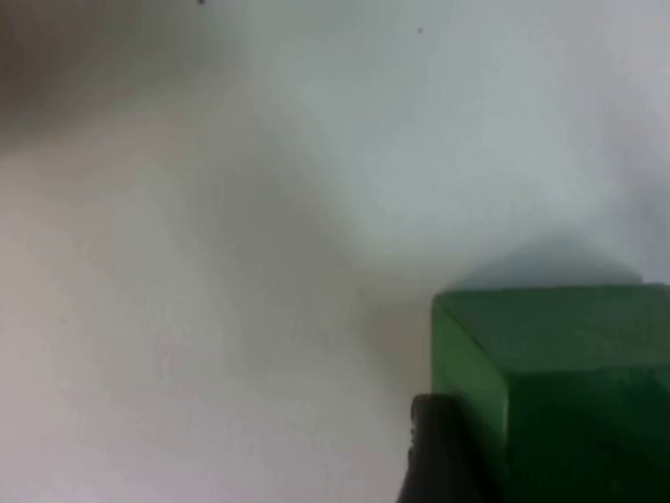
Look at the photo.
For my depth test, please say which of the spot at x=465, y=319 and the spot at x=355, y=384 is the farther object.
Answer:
spot at x=355, y=384
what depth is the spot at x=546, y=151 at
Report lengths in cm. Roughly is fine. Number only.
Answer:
13
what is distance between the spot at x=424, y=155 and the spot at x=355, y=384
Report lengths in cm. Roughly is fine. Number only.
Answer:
5
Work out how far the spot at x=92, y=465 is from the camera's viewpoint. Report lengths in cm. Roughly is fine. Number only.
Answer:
13
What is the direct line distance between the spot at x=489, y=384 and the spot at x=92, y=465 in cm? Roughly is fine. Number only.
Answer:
8
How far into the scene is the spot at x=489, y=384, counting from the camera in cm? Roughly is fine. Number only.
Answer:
9
